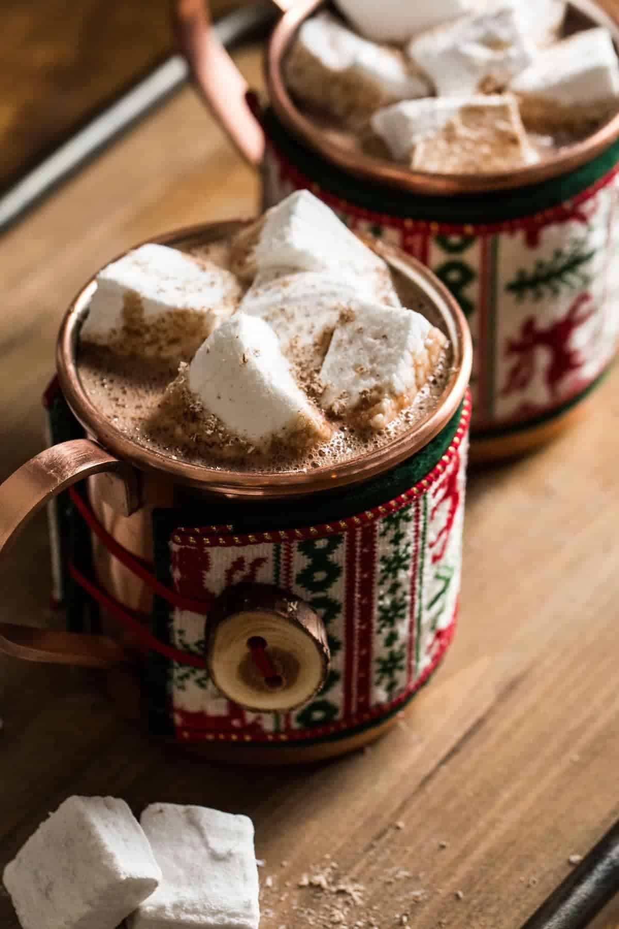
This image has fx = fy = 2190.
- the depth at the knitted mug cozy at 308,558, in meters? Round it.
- 0.45 meters.
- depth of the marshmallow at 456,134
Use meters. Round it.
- 0.53 meters.
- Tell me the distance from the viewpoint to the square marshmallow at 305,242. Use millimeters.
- 473 millimeters.
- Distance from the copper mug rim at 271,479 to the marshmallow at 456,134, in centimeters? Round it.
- 13 centimeters.
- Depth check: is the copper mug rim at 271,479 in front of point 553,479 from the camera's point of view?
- Yes.
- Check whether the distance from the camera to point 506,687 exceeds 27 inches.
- No.
